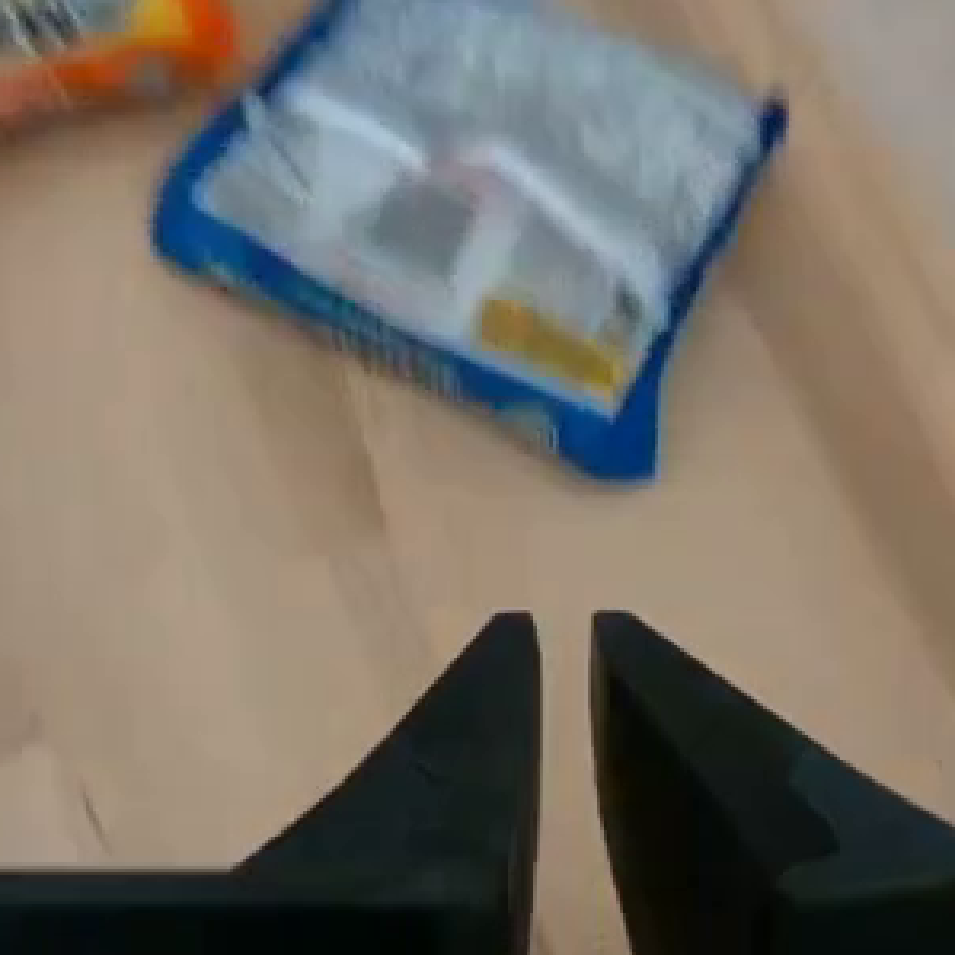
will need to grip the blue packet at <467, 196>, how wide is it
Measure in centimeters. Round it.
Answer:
around 13 cm
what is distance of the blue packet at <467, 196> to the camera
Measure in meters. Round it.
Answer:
around 0.26 m
